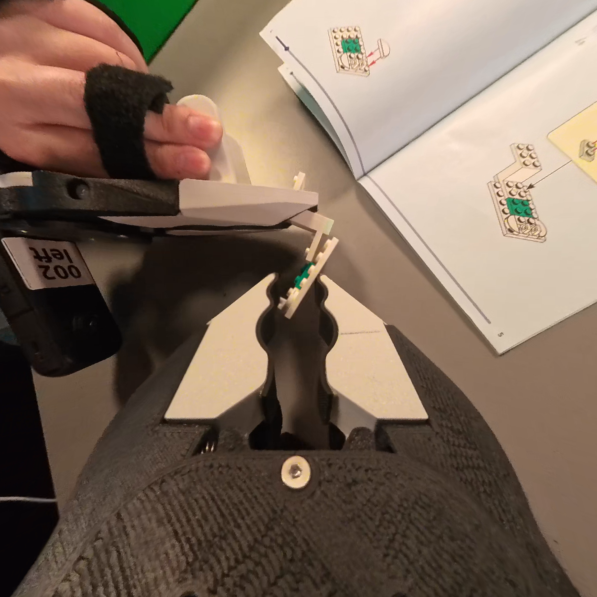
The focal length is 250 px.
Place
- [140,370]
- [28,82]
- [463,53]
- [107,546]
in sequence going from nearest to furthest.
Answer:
[107,546], [28,82], [463,53], [140,370]

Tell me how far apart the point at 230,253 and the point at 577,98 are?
8.52 inches

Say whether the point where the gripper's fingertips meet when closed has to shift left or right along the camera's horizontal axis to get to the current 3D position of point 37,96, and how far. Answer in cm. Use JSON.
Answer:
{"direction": "left", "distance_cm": 10.3}

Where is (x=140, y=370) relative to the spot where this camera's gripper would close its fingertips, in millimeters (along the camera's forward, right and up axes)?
(31, -116, -67)

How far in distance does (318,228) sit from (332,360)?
0.077 metres

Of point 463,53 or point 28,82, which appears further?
point 463,53

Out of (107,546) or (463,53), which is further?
(463,53)

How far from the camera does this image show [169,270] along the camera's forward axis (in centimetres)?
19.3

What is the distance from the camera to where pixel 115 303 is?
7.93 inches

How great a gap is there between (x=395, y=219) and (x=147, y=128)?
132mm

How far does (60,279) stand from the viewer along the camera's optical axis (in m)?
0.150

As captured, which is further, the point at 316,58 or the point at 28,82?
the point at 316,58

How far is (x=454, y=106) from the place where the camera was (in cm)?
15.1

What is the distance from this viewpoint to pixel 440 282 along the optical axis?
0.139m

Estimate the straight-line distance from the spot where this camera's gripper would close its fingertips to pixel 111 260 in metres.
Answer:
0.168

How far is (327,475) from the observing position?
0.050 metres

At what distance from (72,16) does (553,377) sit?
10.79 inches

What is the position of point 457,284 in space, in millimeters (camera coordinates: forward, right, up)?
(137, 87, 8)

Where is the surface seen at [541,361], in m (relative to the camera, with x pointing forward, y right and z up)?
(0.122, 0.119, -0.031)

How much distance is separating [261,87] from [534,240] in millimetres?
215

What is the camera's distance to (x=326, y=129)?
16.0 centimetres

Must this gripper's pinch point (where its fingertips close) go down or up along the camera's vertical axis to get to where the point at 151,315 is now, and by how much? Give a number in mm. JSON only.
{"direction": "down", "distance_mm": 26}

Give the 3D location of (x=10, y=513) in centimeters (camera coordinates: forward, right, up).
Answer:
(19.0, -21.8, -16.3)

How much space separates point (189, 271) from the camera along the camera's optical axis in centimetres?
18.7

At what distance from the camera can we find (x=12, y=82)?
97mm

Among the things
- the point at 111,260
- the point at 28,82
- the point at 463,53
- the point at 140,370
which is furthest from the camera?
the point at 111,260

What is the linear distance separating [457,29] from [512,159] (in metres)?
0.074
